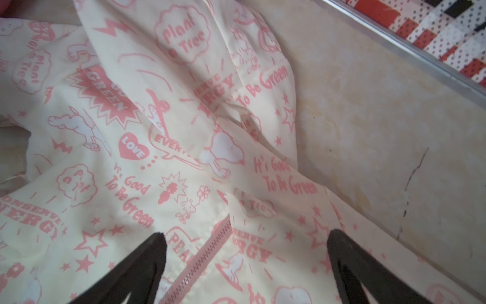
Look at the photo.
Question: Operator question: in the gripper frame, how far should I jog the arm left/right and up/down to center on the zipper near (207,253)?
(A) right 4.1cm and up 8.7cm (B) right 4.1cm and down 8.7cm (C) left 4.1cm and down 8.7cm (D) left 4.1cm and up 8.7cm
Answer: C

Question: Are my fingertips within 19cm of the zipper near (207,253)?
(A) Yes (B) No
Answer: A

